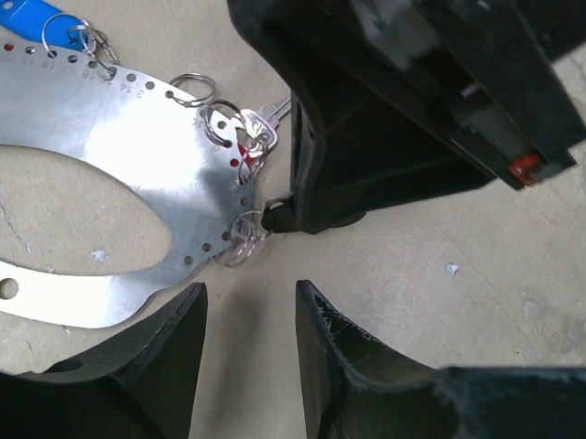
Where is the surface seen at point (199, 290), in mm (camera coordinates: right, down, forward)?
(-31, 23, 128)

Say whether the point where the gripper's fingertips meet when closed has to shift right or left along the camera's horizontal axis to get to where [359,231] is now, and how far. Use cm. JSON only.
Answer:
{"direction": "right", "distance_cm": 4.7}

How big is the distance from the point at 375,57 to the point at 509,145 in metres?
0.045

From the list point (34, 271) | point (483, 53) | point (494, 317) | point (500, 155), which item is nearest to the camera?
point (483, 53)

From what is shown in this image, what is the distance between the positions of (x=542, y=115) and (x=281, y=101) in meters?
0.136

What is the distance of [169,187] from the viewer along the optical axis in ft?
0.584

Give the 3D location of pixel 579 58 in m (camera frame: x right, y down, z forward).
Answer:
(0.170, -0.096, 0.242)

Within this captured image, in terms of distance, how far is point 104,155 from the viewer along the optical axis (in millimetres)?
176

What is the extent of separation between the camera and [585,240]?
8.39 inches

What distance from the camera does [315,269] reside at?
0.182 m

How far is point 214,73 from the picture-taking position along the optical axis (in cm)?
19.6

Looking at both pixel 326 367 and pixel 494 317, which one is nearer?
pixel 326 367

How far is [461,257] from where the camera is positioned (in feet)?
0.648

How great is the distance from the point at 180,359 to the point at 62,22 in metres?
0.174

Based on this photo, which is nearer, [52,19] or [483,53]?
[483,53]

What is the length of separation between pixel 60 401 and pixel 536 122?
95 millimetres

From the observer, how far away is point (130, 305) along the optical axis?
6.42 inches

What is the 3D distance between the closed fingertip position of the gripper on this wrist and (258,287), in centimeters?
2.8

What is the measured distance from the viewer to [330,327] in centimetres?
9.7

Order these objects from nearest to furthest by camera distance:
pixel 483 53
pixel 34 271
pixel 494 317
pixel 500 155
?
pixel 483 53
pixel 500 155
pixel 34 271
pixel 494 317

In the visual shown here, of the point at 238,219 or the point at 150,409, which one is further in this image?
the point at 238,219

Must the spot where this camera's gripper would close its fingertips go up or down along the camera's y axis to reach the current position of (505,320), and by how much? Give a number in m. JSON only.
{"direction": "down", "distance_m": 0.023}

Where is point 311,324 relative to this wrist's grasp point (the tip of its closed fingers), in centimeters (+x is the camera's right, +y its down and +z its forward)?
(2.0, 0.0, -4.7)

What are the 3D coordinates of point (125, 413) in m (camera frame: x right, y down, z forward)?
(-0.026, 0.031, 0.060)

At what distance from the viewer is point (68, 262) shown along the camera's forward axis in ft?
0.533

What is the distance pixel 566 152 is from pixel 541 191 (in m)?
0.135

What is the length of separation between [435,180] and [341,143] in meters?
0.039
